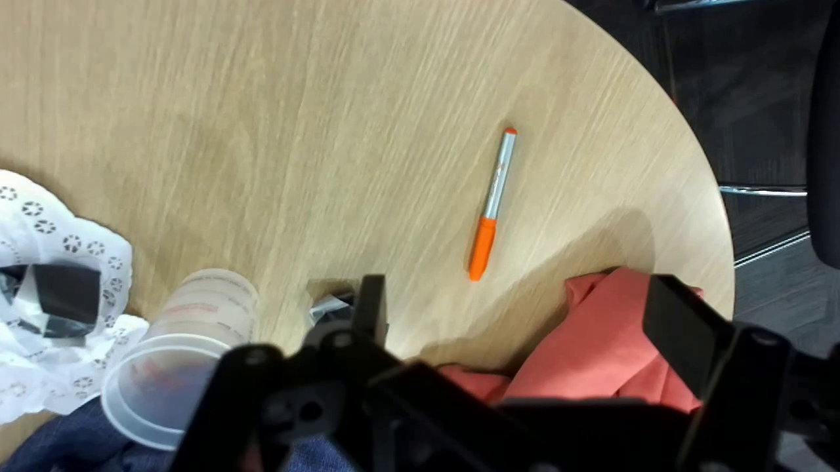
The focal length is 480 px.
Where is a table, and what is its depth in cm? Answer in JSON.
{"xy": [275, 132], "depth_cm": 34.9}
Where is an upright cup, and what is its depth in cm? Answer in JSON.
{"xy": [197, 317], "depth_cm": 32.9}
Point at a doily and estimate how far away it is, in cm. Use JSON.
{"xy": [49, 236], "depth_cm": 35.3}
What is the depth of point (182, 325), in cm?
31.8
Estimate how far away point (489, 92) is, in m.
0.359
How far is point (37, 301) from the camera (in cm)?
33.3
